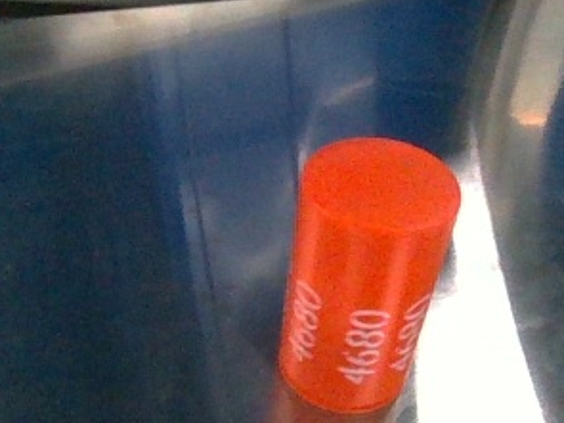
larger camera distance the capacitor near (x=371, y=274) or the surface at (x=440, y=393) = surface at (x=440, y=393)
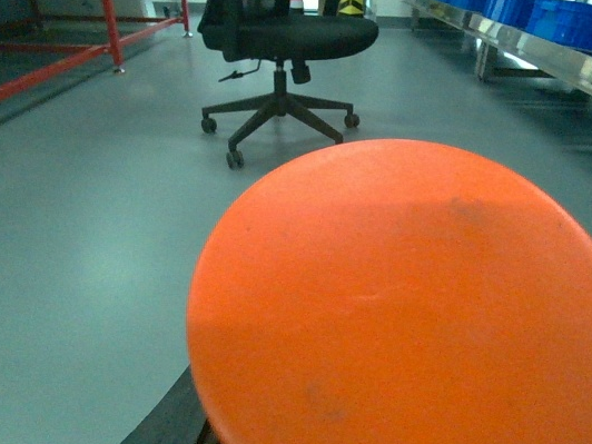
larger camera distance the orange disc near (x=413, y=313) or the surface at (x=296, y=76) = surface at (x=296, y=76)
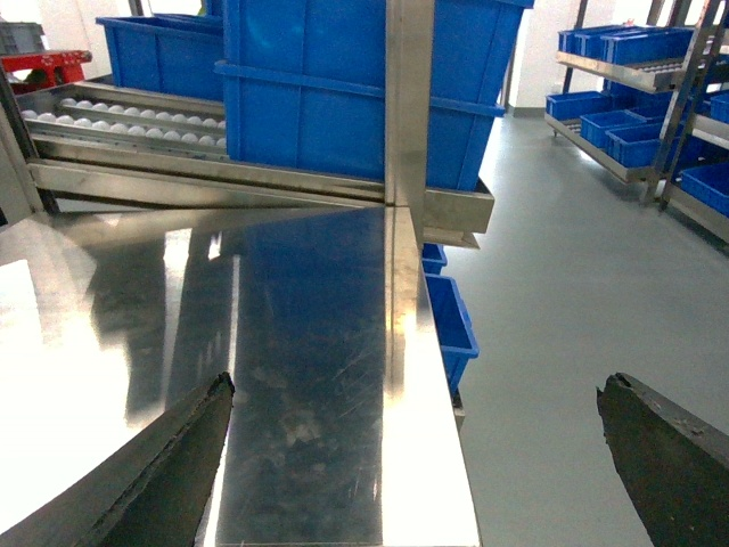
larger camera distance the surface at (x=366, y=413) or the surface at (x=148, y=204) = surface at (x=148, y=204)
